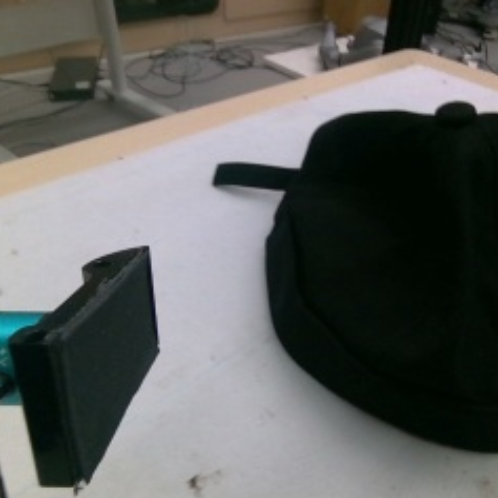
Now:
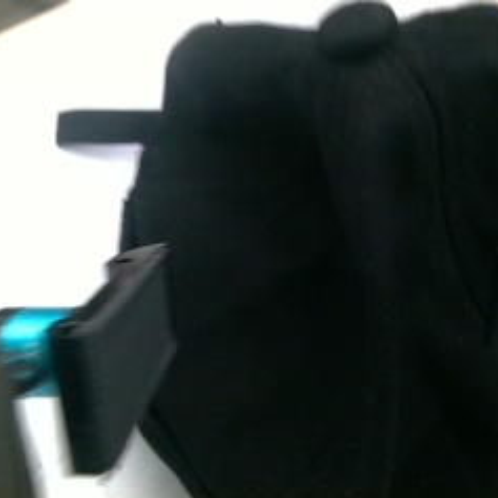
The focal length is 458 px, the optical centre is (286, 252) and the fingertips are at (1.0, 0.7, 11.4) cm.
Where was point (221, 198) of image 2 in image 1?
[350, 207]
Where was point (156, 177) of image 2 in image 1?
[304, 197]
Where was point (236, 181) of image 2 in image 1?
[361, 202]
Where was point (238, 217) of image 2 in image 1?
[361, 222]
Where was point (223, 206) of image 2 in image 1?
[352, 215]
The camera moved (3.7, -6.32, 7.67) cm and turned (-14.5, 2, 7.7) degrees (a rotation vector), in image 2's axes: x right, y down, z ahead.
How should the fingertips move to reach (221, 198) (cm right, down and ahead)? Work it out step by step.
In image 1: (350, 207)
Lens distortion: small
Without the rotation = (350, 207) rotated by (14.5, -2, -7.7) degrees = (322, 77)
Shift in y = 77 - 198 = -121 px
Pixels from centre = 77 - 252 = -175 px
Depth = (focal length * move down - pixels from centre * move ahead) / shift = (458 * (-6.32) - (-175) * 7.67) / (-121) = (-2894.56 - (-1342.25)) / (-121) = -1552.31 / (-121) = 12.8 cm
Right of the camera = (x - centre x) * depth / focal length = (221 - 286) * 12.8 / 458 = -1.8 cm
Down from the camera = (y - centre y) * depth / focal length = (198 - 252) * 12.8 / 458 = -1.5 cm
From the fingertips = (right, down, depth) - fingertips = (-1.8, -1.5, 12.8) - (1.0, 0.7, 11.4) = (-2.8, -2.2, 1.4) cm
Would the fingertips close on that exact spot? no
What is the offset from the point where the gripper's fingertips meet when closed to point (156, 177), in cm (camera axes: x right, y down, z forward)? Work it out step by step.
In image 1: (304, 197)
Lens distortion: small
Without the rotation = (304, 197) rotated by (14.5, -2, -7.7) degrees = (272, 72)
Shift in x = 272 - 156 = 116 px
Pixels from centre = 272 - 286 = -14 px
Depth = (focal length * move right - pixels from centre * move ahead) / shift = (458 * 3.7 - (-14) * 7.67) / 116 = (1694.6 - (-107.38)) / 116 = 1801.98 / 116 = 15.5 cm
Right of the camera = (x - centre x) * depth / focal length = (156 - 286) * 15.5 / 458 = -4.4 cm
Down from the camera = (y - centre y) * depth / focal length = (177 - 252) * 15.5 / 458 = -2.5 cm
From the fingertips = (right, down, depth) - fingertips = (-4.4, -2.5, 15.5) - (1.0, 0.7, 11.4) = (-5.4, -3.2, 4.1) cm
Would the fingertips close on that exact spot? no
